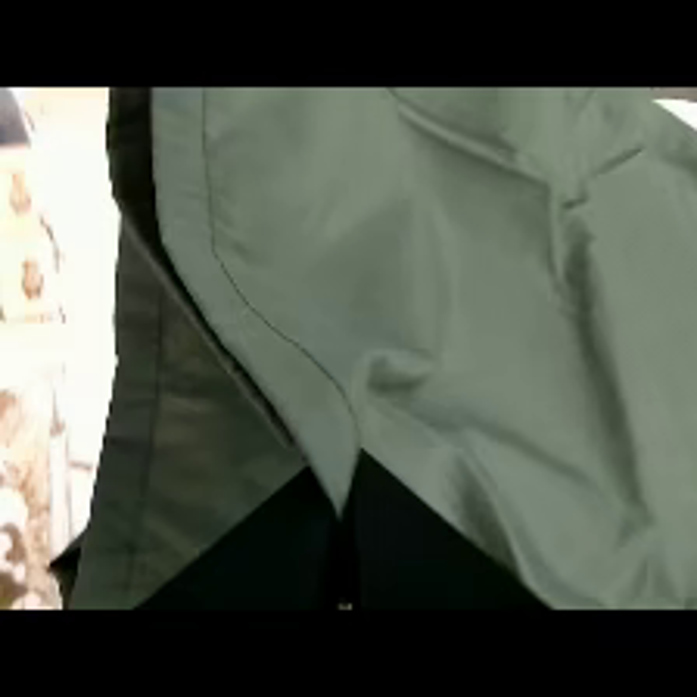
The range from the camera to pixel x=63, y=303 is 28.9 centimeters.
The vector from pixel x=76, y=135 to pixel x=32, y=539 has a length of 15.7 centimeters.
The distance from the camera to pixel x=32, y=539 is 28.6 centimeters.
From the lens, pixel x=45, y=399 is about 28.7 centimeters away.
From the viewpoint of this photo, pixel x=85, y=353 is 29.2 centimeters away.
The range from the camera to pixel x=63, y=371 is 28.9 centimeters.
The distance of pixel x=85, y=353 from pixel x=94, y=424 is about 2.8 centimeters.
